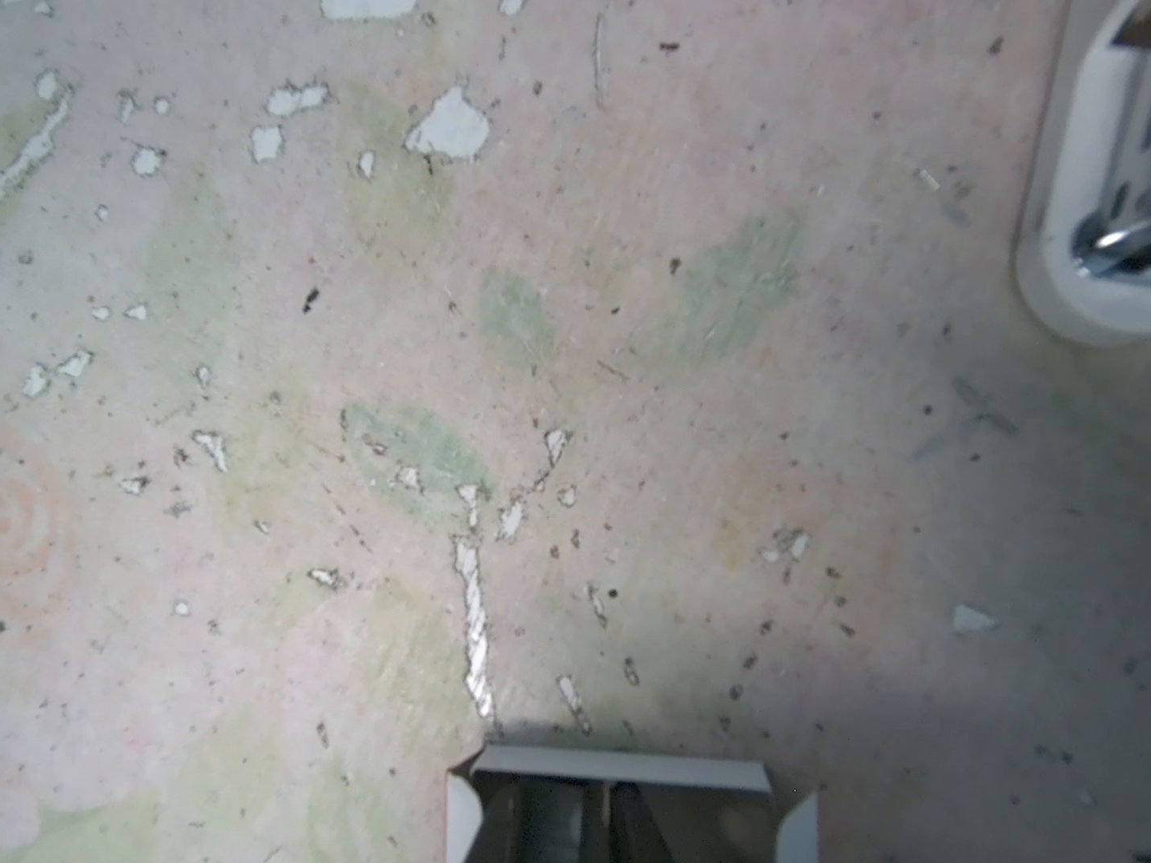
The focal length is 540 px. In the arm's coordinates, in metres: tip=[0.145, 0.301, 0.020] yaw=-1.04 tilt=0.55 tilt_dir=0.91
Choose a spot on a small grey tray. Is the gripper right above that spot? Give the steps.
Small grey tray: pixel (617, 765)
Where the gripper would land: (553, 812)
Gap right in the picture ≈ 0.010 m
Gap up in the picture ≈ 0.008 m
Picture right, in the arm's axes = (cos(yaw), sin(yaw)) = (cos(-1.04), sin(-1.04)) = (0.506, -0.862)
Picture up, in the arm's axes = (-sin(yaw), cos(yaw)) = (0.862, 0.506)
Move = gap right · picture right + gap up · picture up = 0.010 · (0.506, -0.862) + 0.008 · (0.862, 0.506) = (0.012, -0.005) m
Goal = tip + move = (0.145, 0.301) + (0.012, -0.005) = (0.157, 0.296) m
Length of the move = √(0.012² + (-0.005)²) = 0.013 m
Lined up (within 0.02 m)? 0.013 < 0.02, so yes
